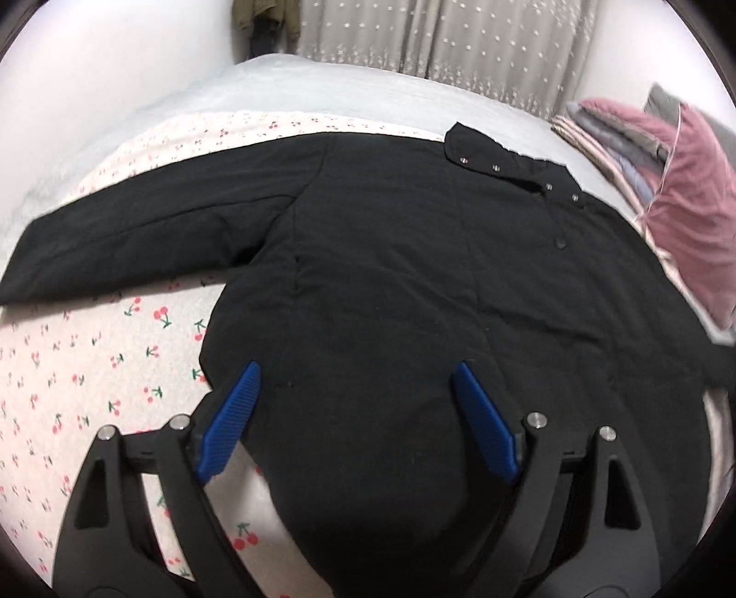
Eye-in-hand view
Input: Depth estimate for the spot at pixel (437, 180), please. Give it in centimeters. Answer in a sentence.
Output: The distance between the lens and the spot at pixel (437, 180) is 25.9 cm.
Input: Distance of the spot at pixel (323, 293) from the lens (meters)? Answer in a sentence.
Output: The distance from the camera to the spot at pixel (323, 293) is 0.141 m.
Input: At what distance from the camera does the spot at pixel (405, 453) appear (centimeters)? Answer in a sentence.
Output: Relative to the camera, the spot at pixel (405, 453) sits at a depth of 9.3 cm.
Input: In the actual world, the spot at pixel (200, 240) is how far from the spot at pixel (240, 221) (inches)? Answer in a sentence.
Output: The estimated distance from the spot at pixel (240, 221) to the spot at pixel (200, 240) is 1.2 in.
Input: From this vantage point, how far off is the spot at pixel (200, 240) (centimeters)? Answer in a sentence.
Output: The camera sees the spot at pixel (200, 240) at a depth of 16.5 cm.
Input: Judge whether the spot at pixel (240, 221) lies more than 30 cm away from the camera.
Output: Nope
